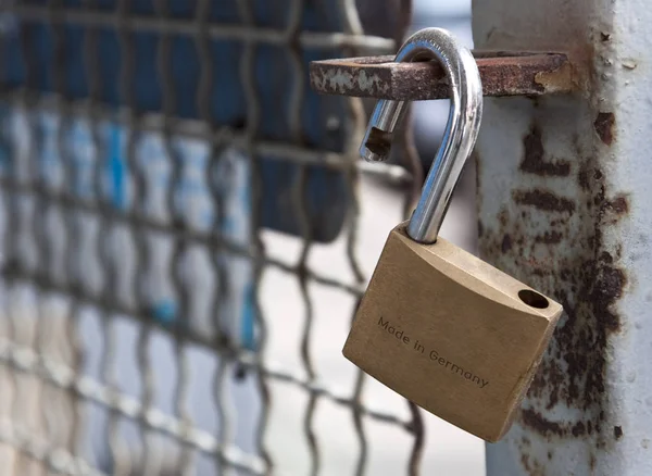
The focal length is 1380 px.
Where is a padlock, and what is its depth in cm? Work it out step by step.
Pixel: (448, 286)
Edges: (418, 32), (464, 429)
Size in the image = sqrt((464 - 418)**2 + (429 - 32)**2) = 400 px
Real size ~ 8.3 cm
Distance = focal length * real size / size in the image = 1380 * 8.3 / 400 = 28.6 cm
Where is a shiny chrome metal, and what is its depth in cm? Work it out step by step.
Pixel: (451, 135)
Edges: (421, 241), (444, 30)
Size in the image = sqrt((444 - 421)**2 + (241 - 30)**2) = 212 px
Real size ~ 4.4 cm
Distance = focal length * real size / size in the image = 1380 * 4.4 / 212 = 28.6 cm
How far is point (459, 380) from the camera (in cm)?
28.5
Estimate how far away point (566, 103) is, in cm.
30.2
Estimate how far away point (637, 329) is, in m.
0.30
